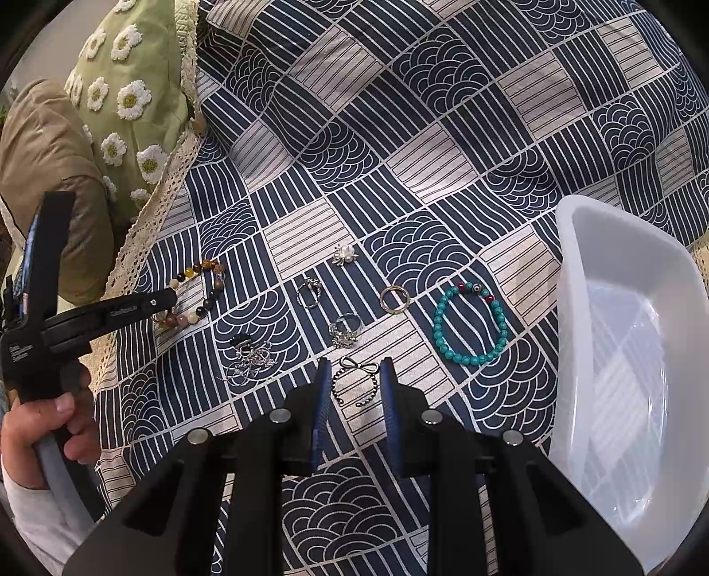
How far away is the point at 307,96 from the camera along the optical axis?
0.233 metres

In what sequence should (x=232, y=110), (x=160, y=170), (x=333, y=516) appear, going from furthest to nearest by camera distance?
(x=232, y=110)
(x=160, y=170)
(x=333, y=516)

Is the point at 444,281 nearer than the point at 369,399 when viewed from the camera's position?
No

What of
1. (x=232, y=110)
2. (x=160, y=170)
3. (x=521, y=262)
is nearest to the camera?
(x=521, y=262)

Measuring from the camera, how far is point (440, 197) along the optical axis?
0.248 m

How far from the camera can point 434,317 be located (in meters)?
0.195

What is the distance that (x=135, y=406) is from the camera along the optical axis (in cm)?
19.0

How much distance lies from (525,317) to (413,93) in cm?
22.7

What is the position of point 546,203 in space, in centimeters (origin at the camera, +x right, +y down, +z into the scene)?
(20.8, -9.8, 22.7)

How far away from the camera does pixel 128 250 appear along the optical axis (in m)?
0.239

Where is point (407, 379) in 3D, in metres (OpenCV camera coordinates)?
(0.037, 0.058, 0.177)

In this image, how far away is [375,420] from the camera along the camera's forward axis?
16.7 centimetres

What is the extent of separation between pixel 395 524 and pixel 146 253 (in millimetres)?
366

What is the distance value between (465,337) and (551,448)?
10.7 centimetres

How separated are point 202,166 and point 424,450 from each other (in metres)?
0.365

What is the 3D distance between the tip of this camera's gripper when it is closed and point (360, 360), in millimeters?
61

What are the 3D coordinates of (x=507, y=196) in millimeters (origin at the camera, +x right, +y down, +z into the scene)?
(162, -103, 239)

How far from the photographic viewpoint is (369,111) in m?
0.235

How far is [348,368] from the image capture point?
7.39 inches

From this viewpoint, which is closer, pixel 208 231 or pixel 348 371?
pixel 348 371

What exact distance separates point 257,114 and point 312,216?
15.8 centimetres

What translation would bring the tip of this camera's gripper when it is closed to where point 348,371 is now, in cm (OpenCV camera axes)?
(-0.4, 1.8, 5.7)

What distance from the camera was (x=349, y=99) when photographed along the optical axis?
0.750ft

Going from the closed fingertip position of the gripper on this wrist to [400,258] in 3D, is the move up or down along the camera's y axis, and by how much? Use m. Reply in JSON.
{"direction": "up", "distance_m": 0.066}

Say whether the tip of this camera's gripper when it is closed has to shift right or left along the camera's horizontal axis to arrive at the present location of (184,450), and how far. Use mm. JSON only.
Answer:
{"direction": "left", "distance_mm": 48}

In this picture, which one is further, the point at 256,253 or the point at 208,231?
the point at 208,231

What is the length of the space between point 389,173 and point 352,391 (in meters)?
0.221
